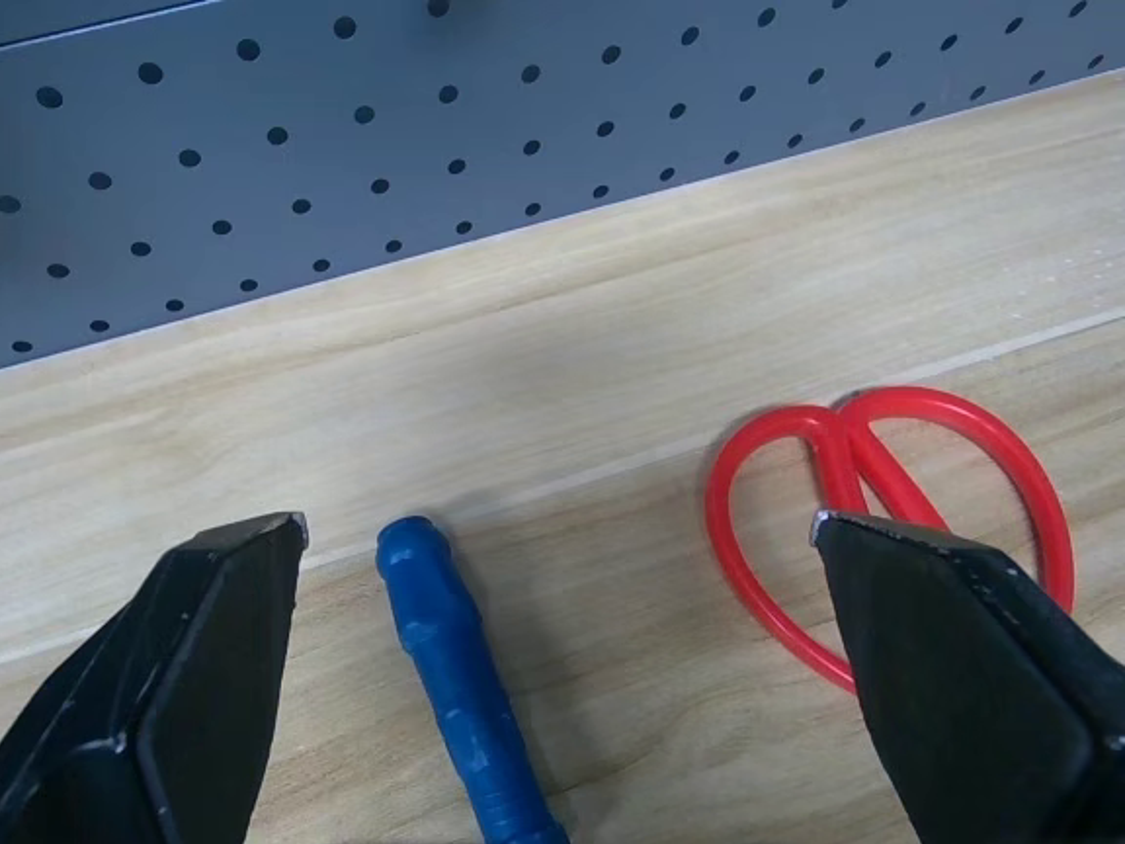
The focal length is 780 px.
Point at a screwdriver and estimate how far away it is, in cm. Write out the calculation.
Position in the image: (461, 694)
Opposite edges: (432, 712), (500, 684)
Apparent size = √((500 − 432)² + (712 − 684)²) = 74 px
Actual size ≈ 1.7 cm
Distance from the camera = focal length × actual size ÷ apparent size = 780 × 1.7 ÷ 74 = 17.9 cm
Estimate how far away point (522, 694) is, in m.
0.191
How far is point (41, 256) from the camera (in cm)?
22.7
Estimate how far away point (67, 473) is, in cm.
23.3
